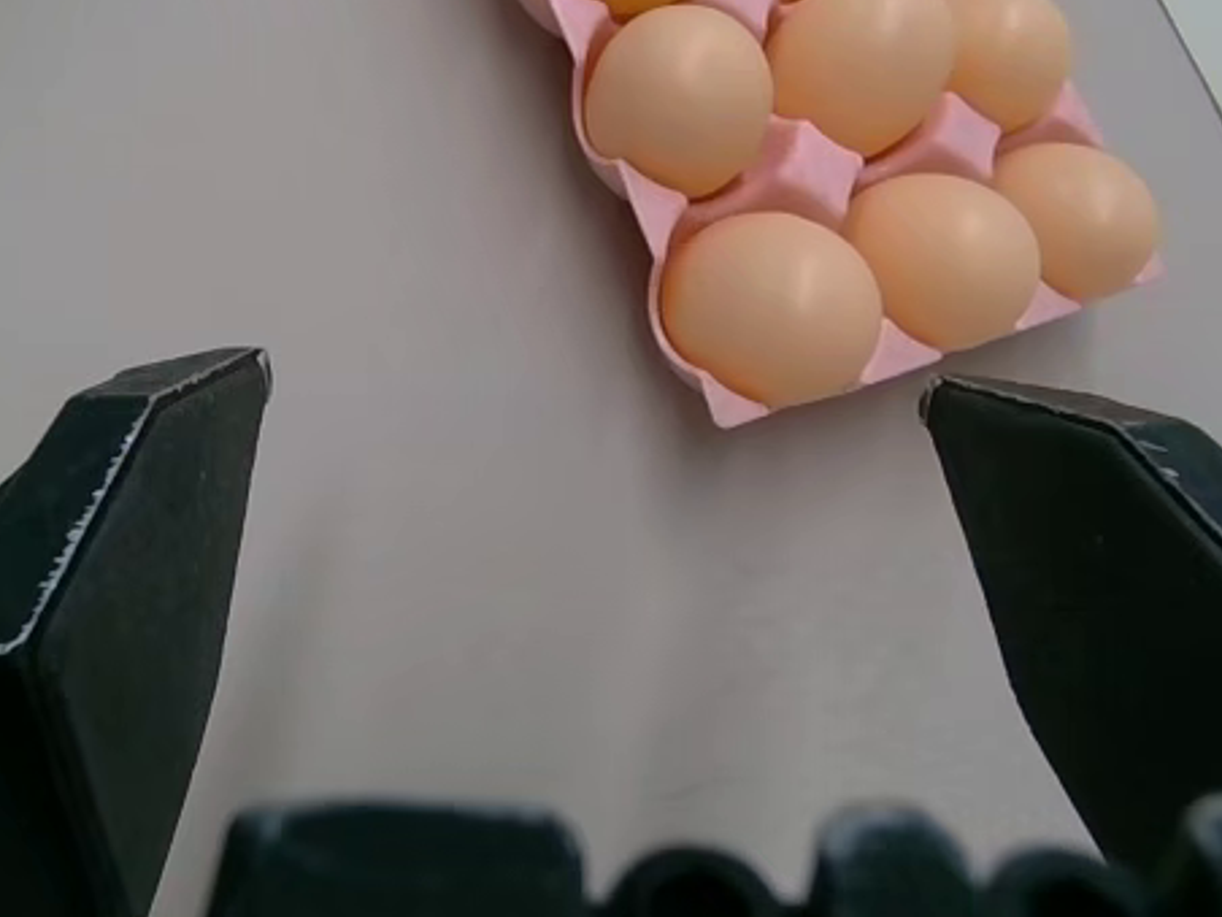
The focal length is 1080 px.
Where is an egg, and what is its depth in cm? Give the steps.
Position in the image: (771, 304)
Endpoints: (679, 249), (867, 362)
Span in pixels = sqrt((867 - 679)**2 + (362 - 249)**2) = 219 px
Actual span ~ 4.2 cm
Distance = focal length * actual span / span in pixels = 1080 * 4.2 / 219 = 20.7 cm
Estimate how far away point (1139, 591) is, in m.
0.071
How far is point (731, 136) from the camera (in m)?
0.212
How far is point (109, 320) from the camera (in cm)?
20.0
